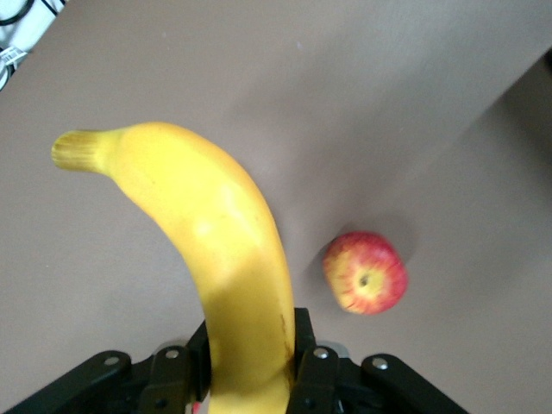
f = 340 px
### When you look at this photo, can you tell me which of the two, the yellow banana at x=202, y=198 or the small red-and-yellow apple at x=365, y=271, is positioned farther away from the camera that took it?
small red-and-yellow apple

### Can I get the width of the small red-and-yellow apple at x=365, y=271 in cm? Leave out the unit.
6.2

